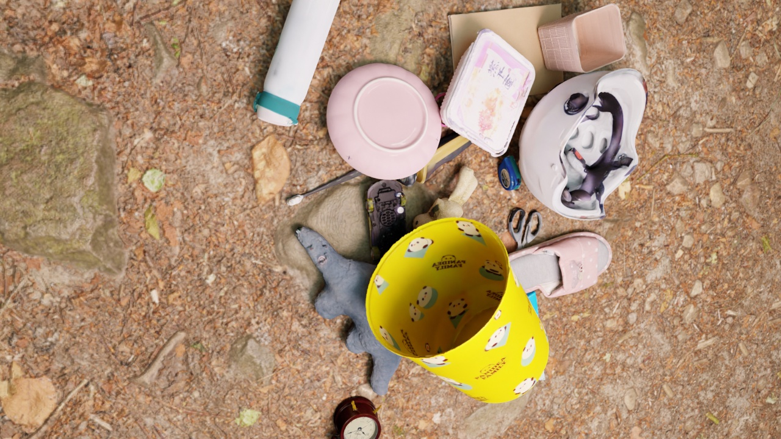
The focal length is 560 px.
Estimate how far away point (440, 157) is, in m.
0.917
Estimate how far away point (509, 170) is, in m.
0.983
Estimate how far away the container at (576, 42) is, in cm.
93.3
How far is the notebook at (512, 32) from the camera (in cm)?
96.7
